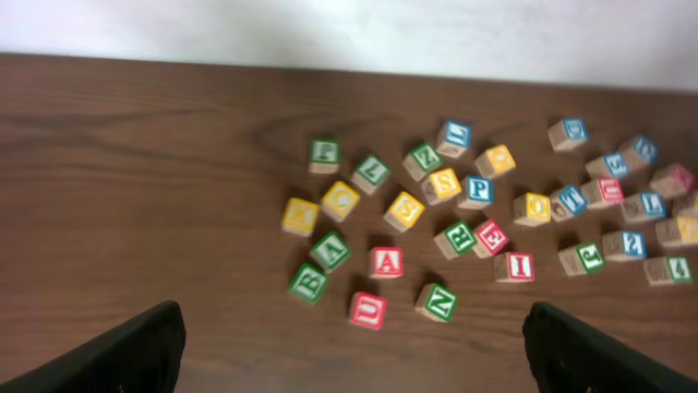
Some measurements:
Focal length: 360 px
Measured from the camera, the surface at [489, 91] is 50 centimeters away.
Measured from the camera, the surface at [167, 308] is 9 centimeters away.
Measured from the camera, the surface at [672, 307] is 43 centimeters away.
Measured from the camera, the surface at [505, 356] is 38 centimeters away.
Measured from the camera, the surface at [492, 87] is 50 centimeters away.
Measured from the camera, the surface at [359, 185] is 42 centimeters away.
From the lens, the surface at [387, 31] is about 41 centimeters away.
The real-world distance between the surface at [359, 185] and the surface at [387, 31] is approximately 18 centimeters.
